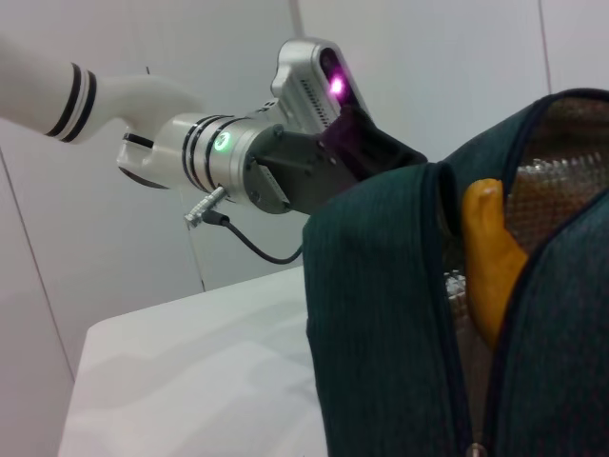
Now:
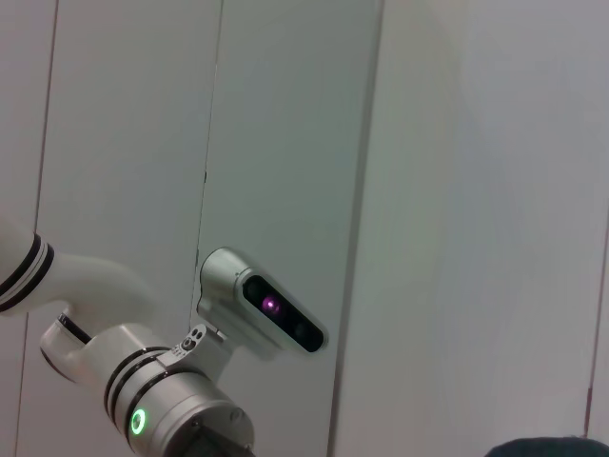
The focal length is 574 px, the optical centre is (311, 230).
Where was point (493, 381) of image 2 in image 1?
[466, 137]
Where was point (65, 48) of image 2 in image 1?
out of view
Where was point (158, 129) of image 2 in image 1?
[83, 25]
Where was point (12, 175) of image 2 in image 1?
out of view
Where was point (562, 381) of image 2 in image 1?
[523, 105]
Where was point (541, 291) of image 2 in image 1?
[488, 37]
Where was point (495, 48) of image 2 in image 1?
out of view
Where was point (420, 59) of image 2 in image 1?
out of view
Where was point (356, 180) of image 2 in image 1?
[292, 16]
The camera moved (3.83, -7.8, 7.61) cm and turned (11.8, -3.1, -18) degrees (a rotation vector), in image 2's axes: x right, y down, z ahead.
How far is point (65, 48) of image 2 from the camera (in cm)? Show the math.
Match in image 1: out of view, so can't triangulate
Depth ~ 134.3 cm
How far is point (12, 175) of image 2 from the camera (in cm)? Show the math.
Match in image 1: out of view, so can't triangulate
Depth ~ 133.3 cm
